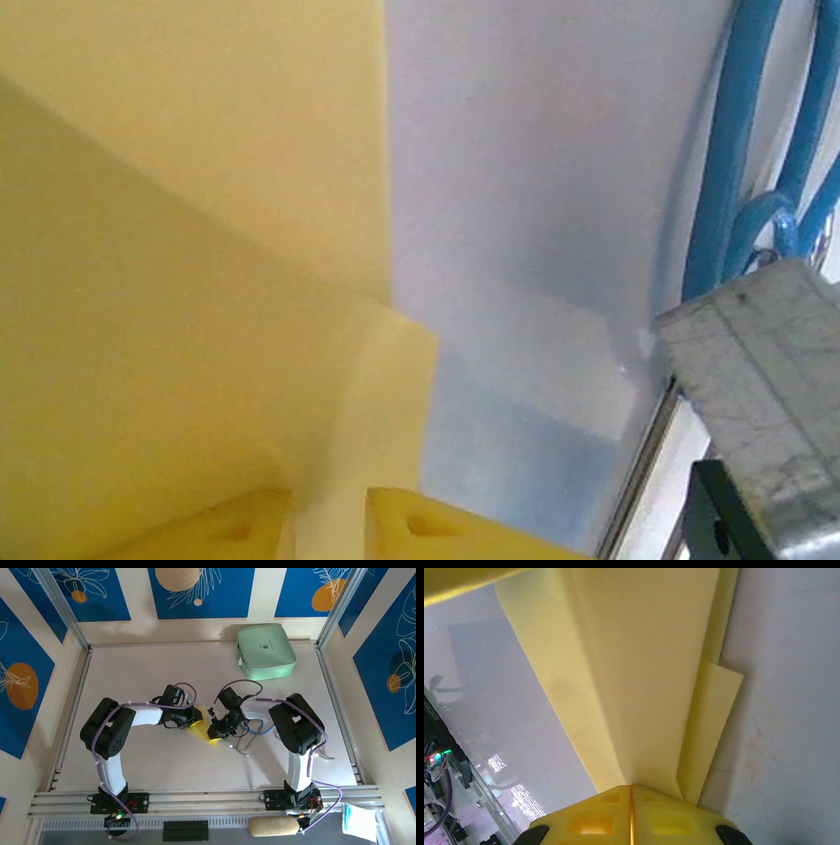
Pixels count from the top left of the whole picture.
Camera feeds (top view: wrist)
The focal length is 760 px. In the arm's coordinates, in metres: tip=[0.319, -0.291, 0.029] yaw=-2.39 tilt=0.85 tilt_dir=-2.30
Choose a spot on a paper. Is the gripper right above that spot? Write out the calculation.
Paper: at (84, 207)
Going straight down, the gripper lands at: (302, 510)
Gap right in the image ≈ -0.021 m
Gap up in the image ≈ 0.046 m
Image right, in the arm's axes = (cos(yaw), sin(yaw)) = (cos(-2.39), sin(-2.39)) = (-0.731, -0.683)
Image up, in the arm's axes = (-sin(yaw), cos(yaw)) = (0.683, -0.731)
Move = gap right × image right + gap up × image up = -0.021 × (-0.731, -0.683) + 0.046 × (0.683, -0.731) = (0.047, -0.019) m
New position = tip + move = (0.319, -0.291) + (0.047, -0.019) = (0.366, -0.310) m
Distance to move = √(0.047² + (-0.019)²) = 0.051 m
Lined up (within 0.02 m)? 0.051 ≥ 0.02, so no
